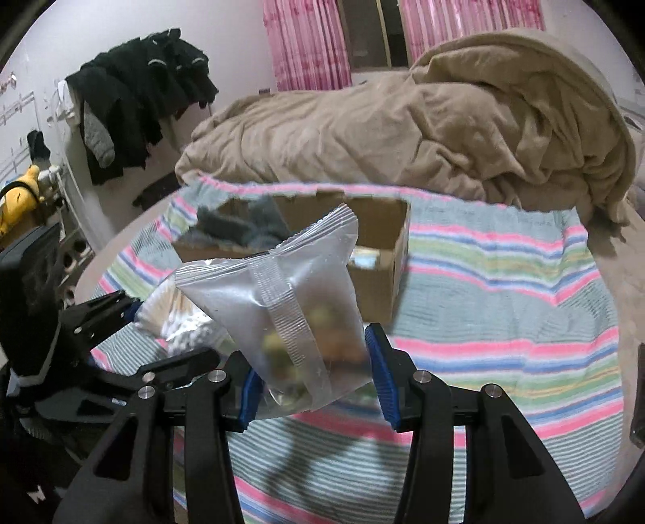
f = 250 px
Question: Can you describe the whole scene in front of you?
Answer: You are in a bedroom, with your black gripper holding a clear plastic bag of small items above a striped cloth spread on a bed. An open cardboard box with a grey cloth draped over it sits on the striped cloth, and a rumpled beige blanket lies behind it. Dark clothes hang on the wall to the left, and pink curtains hang by a window at the back.

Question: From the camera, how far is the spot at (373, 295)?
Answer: Somewhere near 18.1cm.

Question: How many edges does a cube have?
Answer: A cube has twelve edges.

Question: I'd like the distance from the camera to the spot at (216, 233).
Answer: Somewhere near 23.9cm.

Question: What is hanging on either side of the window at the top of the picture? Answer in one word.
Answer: Curtains

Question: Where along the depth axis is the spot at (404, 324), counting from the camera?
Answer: Somewhere near 21.2cm.

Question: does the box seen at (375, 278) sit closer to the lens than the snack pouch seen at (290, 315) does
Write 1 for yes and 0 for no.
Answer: 0

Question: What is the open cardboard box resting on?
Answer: A striped cloth

